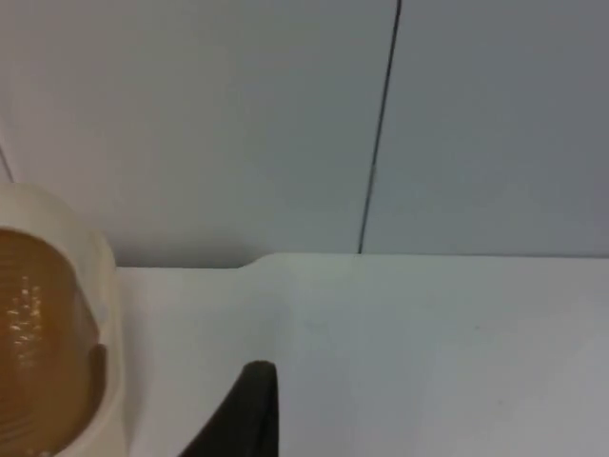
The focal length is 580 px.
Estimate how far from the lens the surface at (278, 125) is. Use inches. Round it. Close to 24 in.
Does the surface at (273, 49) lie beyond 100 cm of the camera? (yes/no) No
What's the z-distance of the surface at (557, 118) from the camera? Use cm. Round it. The surface at (557, 118) sits about 60 cm away.
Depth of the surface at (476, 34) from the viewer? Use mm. Somewhere near 534 mm.
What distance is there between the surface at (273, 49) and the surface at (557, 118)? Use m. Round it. It's about 0.30 m.
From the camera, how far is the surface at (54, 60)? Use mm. Around 548 mm.
